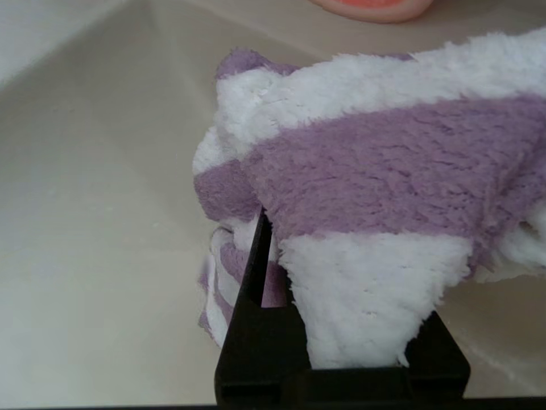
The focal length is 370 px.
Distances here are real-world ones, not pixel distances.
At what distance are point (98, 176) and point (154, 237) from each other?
5.8 centimetres

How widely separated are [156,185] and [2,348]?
134 mm

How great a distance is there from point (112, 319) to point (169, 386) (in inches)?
2.22

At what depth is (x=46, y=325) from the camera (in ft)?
0.755

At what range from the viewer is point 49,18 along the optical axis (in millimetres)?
360

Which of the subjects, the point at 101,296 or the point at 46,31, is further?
the point at 46,31

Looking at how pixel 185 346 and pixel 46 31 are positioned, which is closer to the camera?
pixel 185 346

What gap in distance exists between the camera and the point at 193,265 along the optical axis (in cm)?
26.5

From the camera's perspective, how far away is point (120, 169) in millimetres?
267

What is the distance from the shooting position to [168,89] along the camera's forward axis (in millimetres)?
270

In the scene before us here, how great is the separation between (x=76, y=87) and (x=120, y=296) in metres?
0.141

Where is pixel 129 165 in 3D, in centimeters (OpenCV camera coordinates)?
(-10.4, -2.9, 26.9)

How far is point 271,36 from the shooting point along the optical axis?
223mm

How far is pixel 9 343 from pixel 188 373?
107 mm

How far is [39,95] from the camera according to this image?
0.763ft

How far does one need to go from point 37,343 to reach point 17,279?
0.137ft

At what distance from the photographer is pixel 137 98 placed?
26.8 cm

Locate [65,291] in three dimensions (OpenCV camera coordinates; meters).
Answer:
(-0.134, 0.056, 0.240)

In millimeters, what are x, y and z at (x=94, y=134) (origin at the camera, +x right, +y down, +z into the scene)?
(-124, -49, 258)

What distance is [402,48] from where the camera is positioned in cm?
19.2
